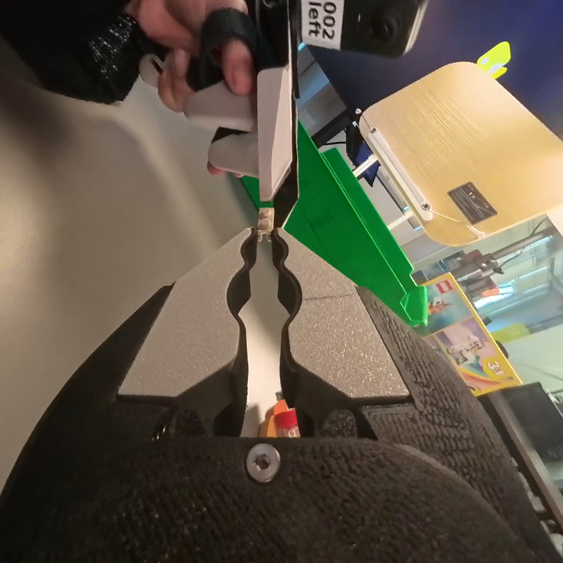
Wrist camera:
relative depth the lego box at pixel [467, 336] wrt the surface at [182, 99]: 32.3 cm
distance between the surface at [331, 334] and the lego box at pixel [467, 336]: 52.3 cm
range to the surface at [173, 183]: 25.1 cm
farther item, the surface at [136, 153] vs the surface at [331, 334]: the surface at [136, 153]
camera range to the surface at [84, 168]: 18.1 cm
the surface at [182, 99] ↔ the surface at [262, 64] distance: 7.9 cm
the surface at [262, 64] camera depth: 13.8 cm
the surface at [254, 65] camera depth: 14.5 cm
